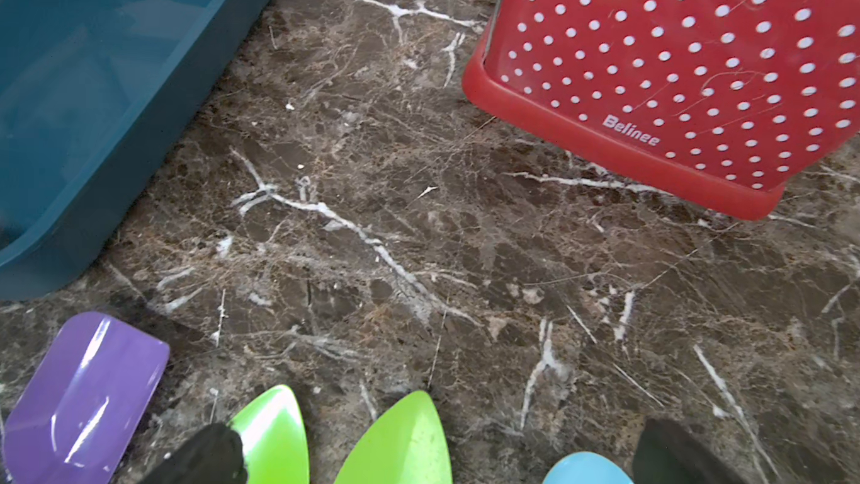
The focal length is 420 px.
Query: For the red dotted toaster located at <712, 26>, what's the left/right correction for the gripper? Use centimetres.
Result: 15.8 cm right
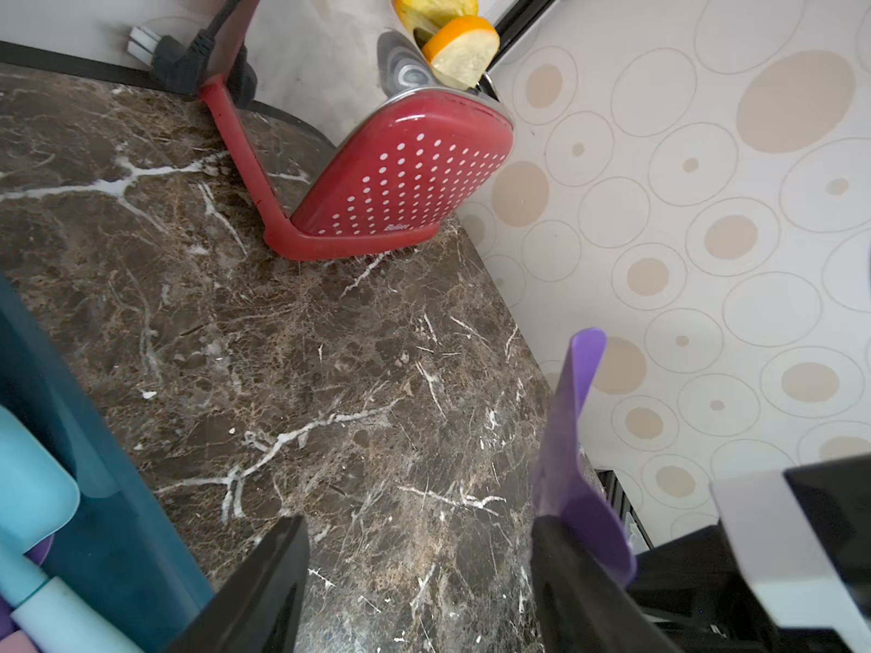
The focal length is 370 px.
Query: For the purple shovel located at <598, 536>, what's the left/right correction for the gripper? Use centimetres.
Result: 3.7 cm right
